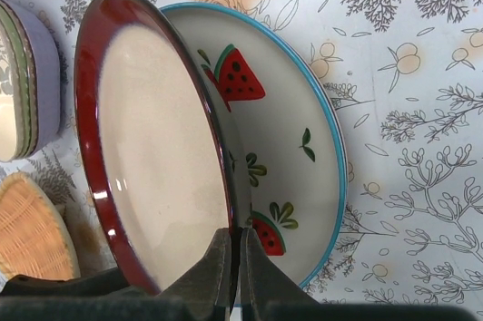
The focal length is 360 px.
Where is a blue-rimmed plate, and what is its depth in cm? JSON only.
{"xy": [278, 103], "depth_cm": 20.4}
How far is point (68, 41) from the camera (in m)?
0.314
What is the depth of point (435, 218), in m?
0.197
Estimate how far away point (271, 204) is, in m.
0.231
